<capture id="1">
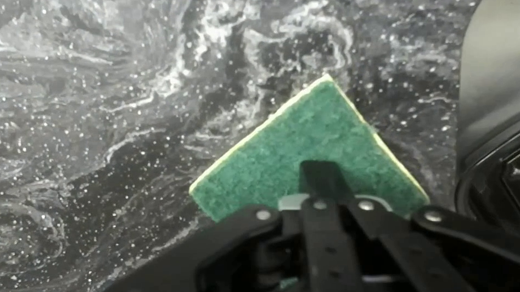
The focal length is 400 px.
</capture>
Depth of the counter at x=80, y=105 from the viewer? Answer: 18.6 centimetres
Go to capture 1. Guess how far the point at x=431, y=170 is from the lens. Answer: 17.9 centimetres
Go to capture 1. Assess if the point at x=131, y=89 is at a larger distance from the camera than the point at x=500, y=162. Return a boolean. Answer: false
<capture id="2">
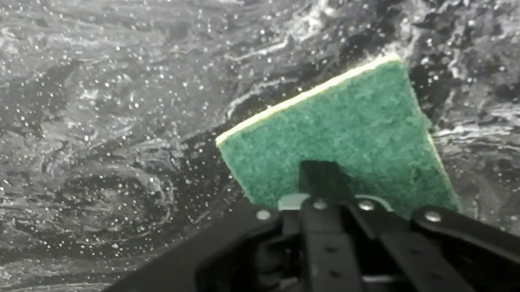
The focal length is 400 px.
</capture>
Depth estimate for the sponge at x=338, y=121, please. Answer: 15.7 centimetres
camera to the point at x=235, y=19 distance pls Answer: 16.1 centimetres
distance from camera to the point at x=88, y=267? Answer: 22.6 centimetres
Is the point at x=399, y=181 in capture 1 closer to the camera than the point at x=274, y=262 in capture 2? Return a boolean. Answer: false
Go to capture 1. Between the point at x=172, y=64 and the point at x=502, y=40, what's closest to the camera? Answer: the point at x=172, y=64
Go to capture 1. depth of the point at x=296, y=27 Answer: 16.3 centimetres
